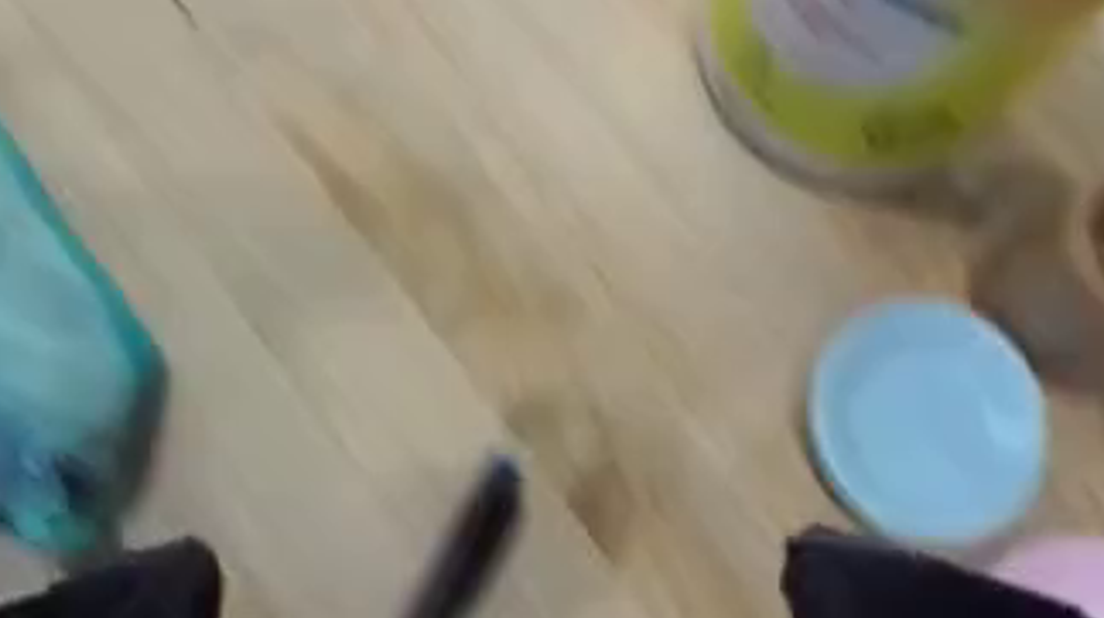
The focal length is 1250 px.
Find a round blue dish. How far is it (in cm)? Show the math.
Pixel: (924, 408)
Edges: (808, 425), (1044, 425)
Span in the image = 1044 − 808 = 236 px
Actual span ≈ 7.8 cm
Depth = focal length × actual span ÷ span in the image = 1250 × 7.8 ÷ 236 = 41.3 cm
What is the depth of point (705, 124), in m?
0.426
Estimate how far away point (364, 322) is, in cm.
39.2
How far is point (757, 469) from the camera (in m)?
0.399
